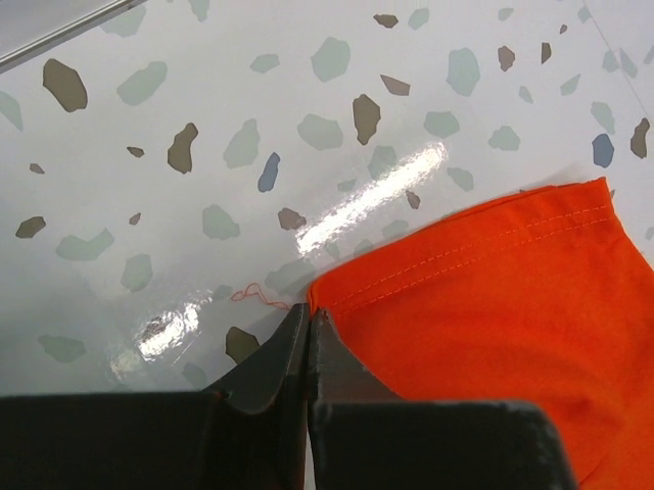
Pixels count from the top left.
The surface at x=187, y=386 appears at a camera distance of 15 centimetres.
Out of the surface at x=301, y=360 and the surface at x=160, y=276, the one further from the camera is the surface at x=160, y=276.
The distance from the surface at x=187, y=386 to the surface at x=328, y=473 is 14 centimetres.
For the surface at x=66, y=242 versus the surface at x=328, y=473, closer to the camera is the surface at x=328, y=473.
